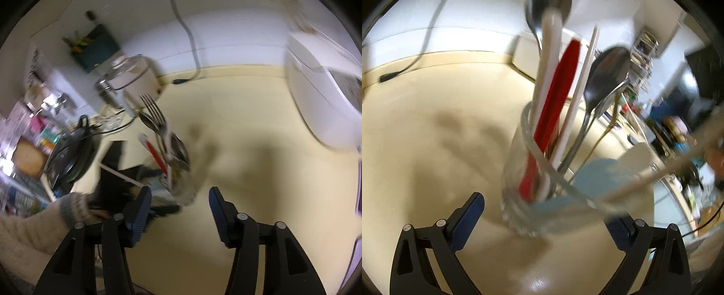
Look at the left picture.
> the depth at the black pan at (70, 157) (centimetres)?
approx. 39.9 centimetres
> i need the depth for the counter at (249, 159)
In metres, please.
approx. 0.264 metres
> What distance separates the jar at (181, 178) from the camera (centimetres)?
approx. 17.9 centimetres
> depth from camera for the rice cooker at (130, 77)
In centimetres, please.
approx. 39.3 centimetres
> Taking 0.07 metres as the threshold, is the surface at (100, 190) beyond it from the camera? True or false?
true
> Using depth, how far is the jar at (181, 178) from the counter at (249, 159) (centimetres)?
approx. 16.8 centimetres
